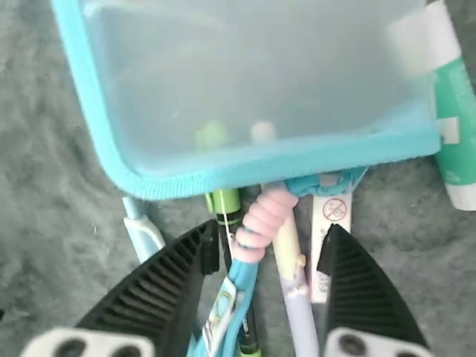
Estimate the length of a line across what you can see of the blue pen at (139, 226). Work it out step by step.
Real span ≈ 1.3 cm
Opposite edges: (128, 231), (152, 222)
Apparent span = √((152 - 128)² + (231 - 222)²) = 26 px
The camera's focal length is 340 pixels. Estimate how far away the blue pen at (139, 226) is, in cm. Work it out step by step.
Distance = focal length · real span / apparent span = 340 · 1.3 / 26 = 17.0 cm
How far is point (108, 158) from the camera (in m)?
0.137
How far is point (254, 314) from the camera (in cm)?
17.6
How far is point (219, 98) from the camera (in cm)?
14.5
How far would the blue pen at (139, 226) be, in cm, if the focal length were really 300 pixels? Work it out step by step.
Distance = focal length · real span / apparent span = 300 · 1.3 / 26 = 15.0 cm
